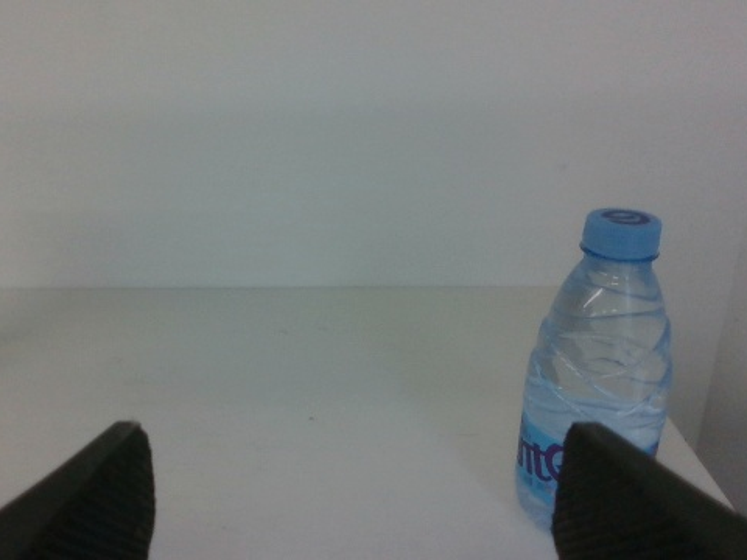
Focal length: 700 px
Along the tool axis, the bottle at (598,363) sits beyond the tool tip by 18.5 centimeters.
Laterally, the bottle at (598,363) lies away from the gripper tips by 11.8 centimeters to the right.
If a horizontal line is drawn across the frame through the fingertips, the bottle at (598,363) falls above it.
